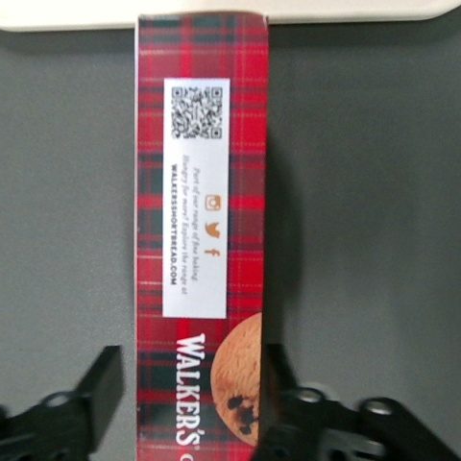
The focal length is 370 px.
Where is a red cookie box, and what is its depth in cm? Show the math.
Position in the image: (201, 221)
Edge pixels: (136, 236), (262, 237)
Apparent span = √((262 − 136)² + (237 − 236)²) = 126 px
Actual span ≈ 3.8 cm
Distance = focal length × actual span / apparent span = 370 × 3.8 / 126 = 11.2 cm
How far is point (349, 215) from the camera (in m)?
0.191
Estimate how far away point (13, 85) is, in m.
0.192
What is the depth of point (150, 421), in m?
0.118
